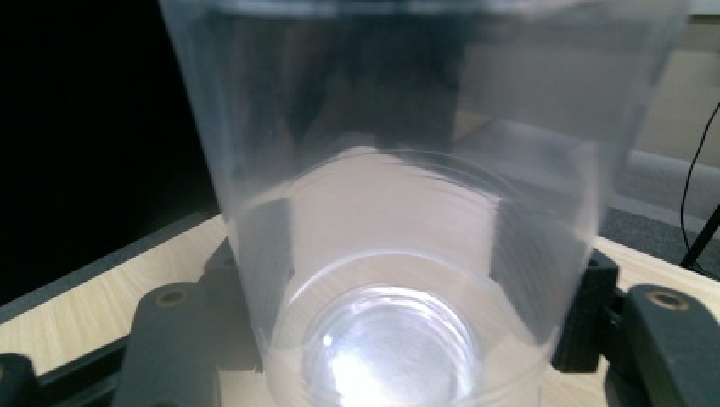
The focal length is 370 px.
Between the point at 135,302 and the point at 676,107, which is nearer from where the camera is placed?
the point at 135,302

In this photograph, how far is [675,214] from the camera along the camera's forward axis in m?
1.363

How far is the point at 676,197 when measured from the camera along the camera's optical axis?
134.9 cm

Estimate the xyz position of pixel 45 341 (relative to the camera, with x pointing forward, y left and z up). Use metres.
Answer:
(0.350, 0.300, -0.132)

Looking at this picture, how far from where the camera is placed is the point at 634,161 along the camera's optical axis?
142.3 centimetres

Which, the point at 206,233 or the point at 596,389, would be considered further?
the point at 206,233

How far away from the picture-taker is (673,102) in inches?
49.29

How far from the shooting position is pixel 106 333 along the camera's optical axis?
13.81 inches

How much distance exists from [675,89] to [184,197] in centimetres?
153.4

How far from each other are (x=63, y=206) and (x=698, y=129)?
1.733m

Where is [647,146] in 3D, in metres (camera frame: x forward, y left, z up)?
(1.361, -1.072, 0.210)

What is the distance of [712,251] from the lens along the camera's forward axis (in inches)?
45.83

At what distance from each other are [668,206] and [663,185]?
8.1 cm

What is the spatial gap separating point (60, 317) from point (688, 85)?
1691mm

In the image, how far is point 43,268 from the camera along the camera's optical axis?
20.92 inches

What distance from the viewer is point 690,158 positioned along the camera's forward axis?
1279 mm

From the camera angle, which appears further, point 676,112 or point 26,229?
point 676,112
